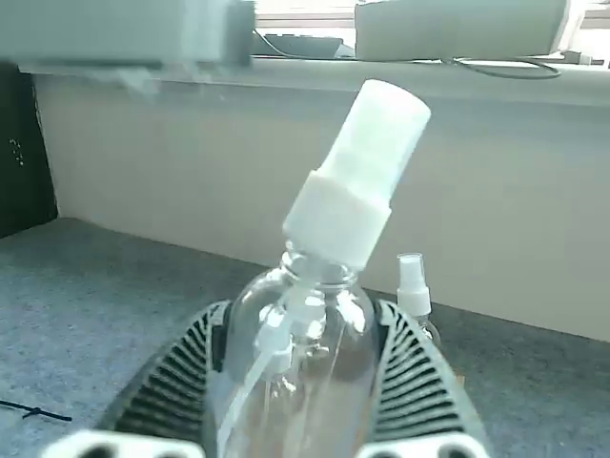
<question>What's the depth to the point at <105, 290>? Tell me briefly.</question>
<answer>In camera coordinates, the point at <105, 290> has a depth of 52.5 centimeters.</answer>
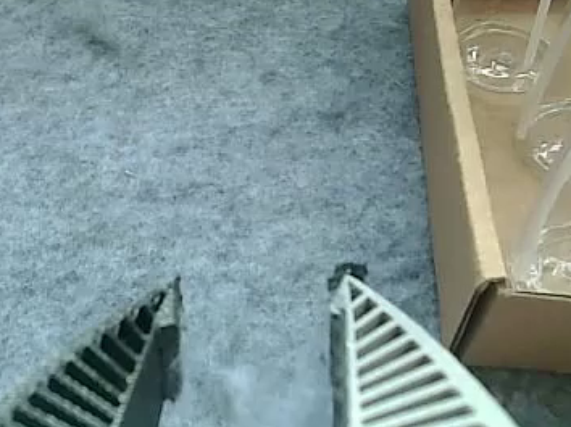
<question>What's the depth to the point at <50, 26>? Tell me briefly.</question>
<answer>In camera coordinates, the point at <50, 26> has a depth of 26.9 centimeters.</answer>
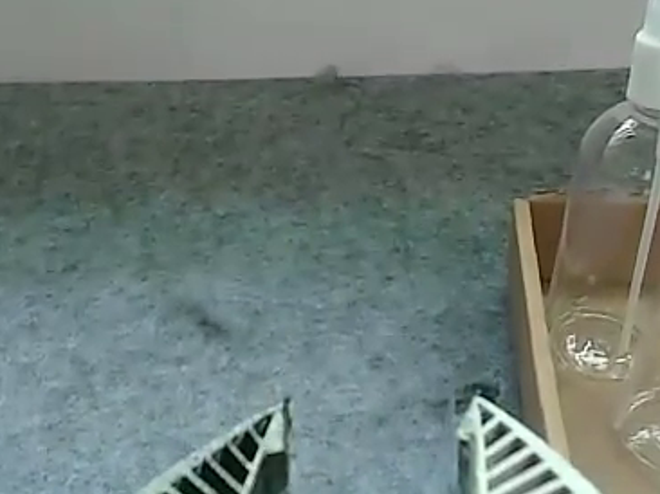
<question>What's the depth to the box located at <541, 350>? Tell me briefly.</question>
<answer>In camera coordinates, the box located at <541, 350> has a depth of 23.8 centimeters.</answer>
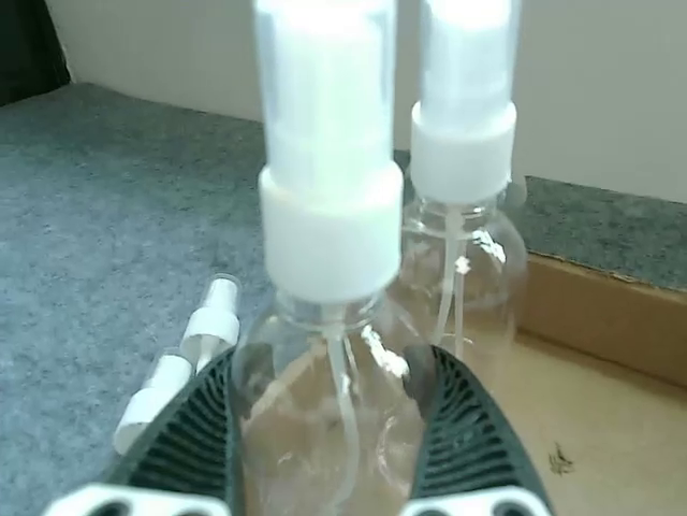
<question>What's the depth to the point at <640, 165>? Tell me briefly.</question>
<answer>In camera coordinates, the point at <640, 165> has a depth of 31.8 centimeters.</answer>
